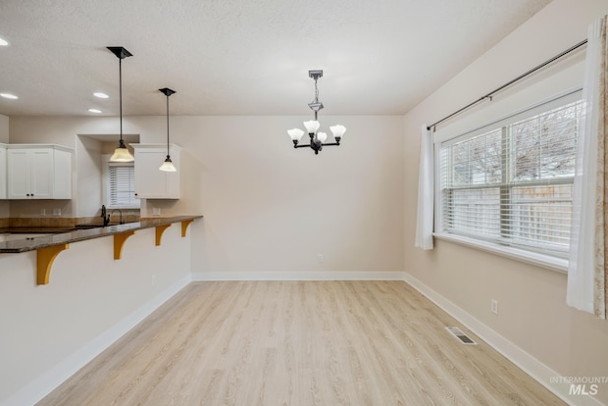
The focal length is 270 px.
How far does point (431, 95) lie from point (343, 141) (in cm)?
146

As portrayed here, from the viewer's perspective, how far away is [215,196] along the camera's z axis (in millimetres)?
4562

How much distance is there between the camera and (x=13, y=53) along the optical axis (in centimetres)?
260

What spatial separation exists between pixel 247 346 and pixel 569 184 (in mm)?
2795

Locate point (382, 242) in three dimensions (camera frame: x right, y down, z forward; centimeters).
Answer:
(132, 66, 457)

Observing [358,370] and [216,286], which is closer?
[358,370]

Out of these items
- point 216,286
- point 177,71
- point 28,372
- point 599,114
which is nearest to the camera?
point 599,114

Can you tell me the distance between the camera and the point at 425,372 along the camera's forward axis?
210cm

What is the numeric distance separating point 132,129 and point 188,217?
6.19 ft

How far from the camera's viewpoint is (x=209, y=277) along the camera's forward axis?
14.9 ft

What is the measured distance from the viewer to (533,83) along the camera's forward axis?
6.77 feet

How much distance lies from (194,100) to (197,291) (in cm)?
272

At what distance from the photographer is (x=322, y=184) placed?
4559 mm

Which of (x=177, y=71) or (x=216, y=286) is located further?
(x=216, y=286)

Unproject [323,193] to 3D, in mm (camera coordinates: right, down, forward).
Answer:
(316, -155, 4567)

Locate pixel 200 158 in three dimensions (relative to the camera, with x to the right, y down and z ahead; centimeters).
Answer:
(-171, -74, 455)

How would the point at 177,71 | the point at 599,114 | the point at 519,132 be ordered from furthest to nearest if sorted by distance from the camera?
the point at 177,71 → the point at 519,132 → the point at 599,114

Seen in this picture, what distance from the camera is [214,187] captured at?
4558mm

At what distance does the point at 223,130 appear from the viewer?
456 cm

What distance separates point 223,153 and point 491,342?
4.23m

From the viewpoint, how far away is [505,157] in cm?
244

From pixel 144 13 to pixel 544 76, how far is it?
2.99 metres

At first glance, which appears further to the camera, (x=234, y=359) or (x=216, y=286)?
(x=216, y=286)
